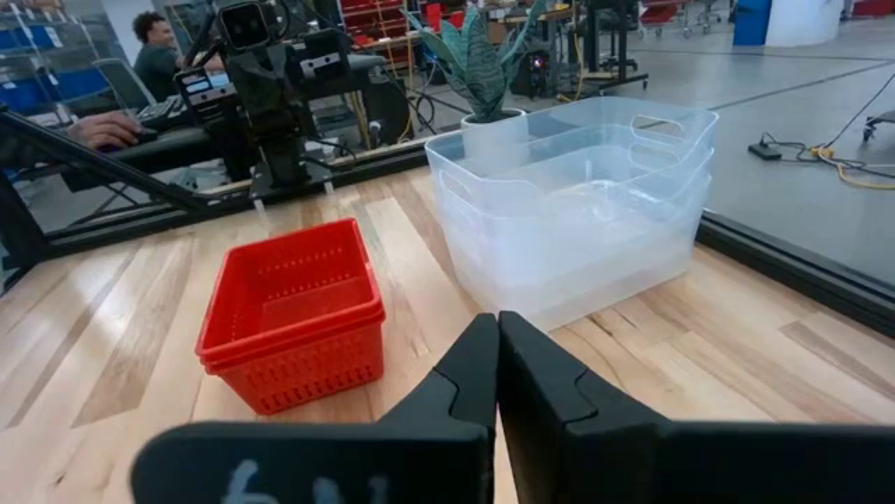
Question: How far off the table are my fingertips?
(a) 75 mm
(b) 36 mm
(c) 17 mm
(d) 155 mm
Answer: (d) 155 mm

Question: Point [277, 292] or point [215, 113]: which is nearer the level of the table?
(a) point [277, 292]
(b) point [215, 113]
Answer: (a) point [277, 292]

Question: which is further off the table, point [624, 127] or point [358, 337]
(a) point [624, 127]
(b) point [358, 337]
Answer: (a) point [624, 127]

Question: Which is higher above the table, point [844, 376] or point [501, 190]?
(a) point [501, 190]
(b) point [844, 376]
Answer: (a) point [501, 190]

